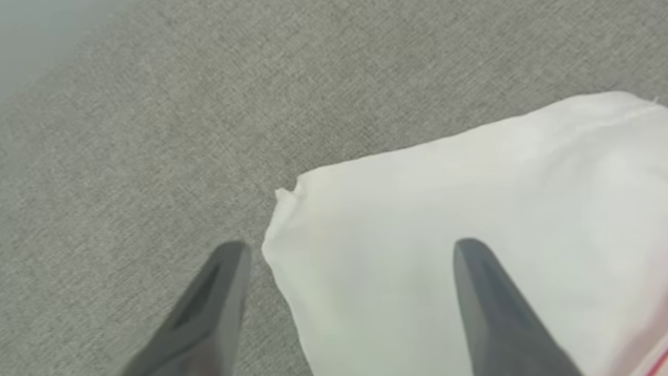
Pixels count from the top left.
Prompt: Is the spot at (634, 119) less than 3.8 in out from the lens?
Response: nope

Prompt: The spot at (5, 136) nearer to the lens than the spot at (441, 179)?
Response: nope

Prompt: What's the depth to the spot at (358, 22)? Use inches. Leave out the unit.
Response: 8.5

